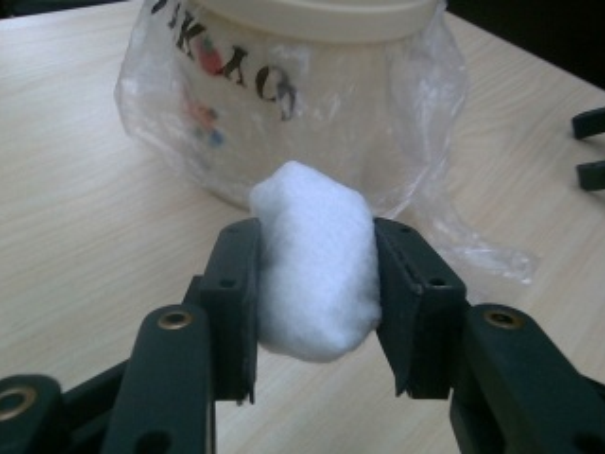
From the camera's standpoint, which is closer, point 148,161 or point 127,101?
point 127,101

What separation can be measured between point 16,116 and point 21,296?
15.0cm

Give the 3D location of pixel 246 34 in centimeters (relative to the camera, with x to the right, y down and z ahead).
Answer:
(-2.4, -8.3, 17.5)

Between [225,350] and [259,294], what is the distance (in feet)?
0.06

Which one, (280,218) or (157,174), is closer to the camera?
(280,218)

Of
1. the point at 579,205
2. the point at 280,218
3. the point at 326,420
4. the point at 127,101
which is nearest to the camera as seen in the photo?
the point at 280,218

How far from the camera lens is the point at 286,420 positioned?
0.18 metres

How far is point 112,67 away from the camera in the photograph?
0.33m

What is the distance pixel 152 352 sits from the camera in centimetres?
6.0

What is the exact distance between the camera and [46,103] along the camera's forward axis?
28.9 centimetres

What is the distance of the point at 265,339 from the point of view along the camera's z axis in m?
0.09

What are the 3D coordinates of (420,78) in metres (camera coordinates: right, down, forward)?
(0.063, -0.080, 0.225)

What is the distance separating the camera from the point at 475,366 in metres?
0.07

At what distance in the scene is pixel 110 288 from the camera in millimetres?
206

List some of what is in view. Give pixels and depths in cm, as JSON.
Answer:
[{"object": "printed liner", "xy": [188, 104], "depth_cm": 21.0}]

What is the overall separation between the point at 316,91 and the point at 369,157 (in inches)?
2.10

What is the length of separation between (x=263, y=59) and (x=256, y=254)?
4.68 inches

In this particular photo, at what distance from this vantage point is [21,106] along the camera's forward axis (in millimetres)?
280
